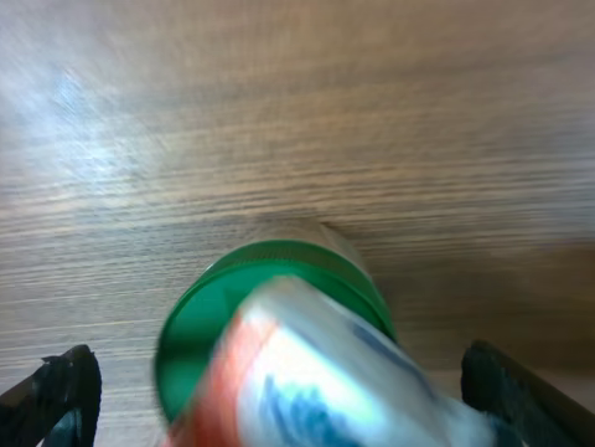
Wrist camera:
<question>Find the real distance, not the image one, between the spot at pixel (48, 294) and the spot at pixel (317, 20). Give it in inches.</question>
<answer>7.1 in.</answer>
<question>How far is the spot at pixel (224, 210) from where the picture was taken? Give it in inches.</question>
<answer>7.2 in.</answer>
<question>Can you measure the spot at pixel (207, 94) to the spot at pixel (27, 308)? Give it in inches.</question>
<answer>5.4 in.</answer>
<question>Estimate depth: the spot at pixel (27, 308). Give it in inches.</question>
<answer>7.7 in.</answer>
<question>Could you figure out which of the spot at pixel (298, 355) and the spot at pixel (317, 20) is farther away?</question>
<answer>The spot at pixel (317, 20).</answer>
<question>Distance of the spot at pixel (207, 94) from the lens? Give it in inches.</question>
<answer>7.0 in.</answer>
